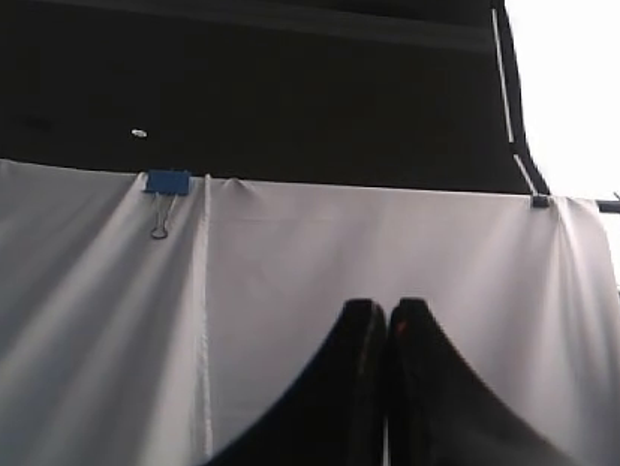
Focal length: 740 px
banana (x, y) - not in the image
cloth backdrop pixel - (48, 349)
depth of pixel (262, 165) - 140.3in
